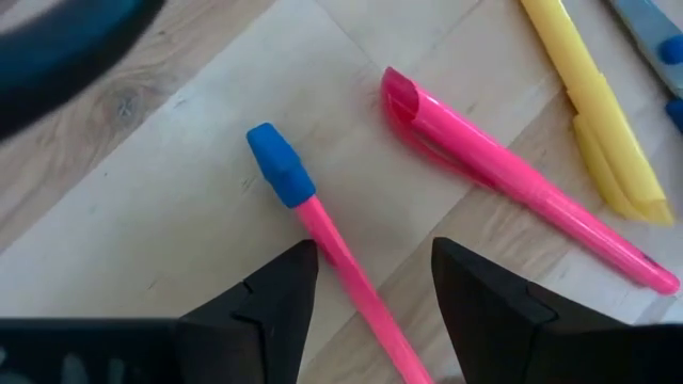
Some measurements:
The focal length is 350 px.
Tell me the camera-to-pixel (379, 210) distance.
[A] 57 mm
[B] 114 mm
[B]
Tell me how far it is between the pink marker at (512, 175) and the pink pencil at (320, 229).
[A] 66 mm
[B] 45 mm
[A]
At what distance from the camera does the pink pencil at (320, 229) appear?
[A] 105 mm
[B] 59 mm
[A]
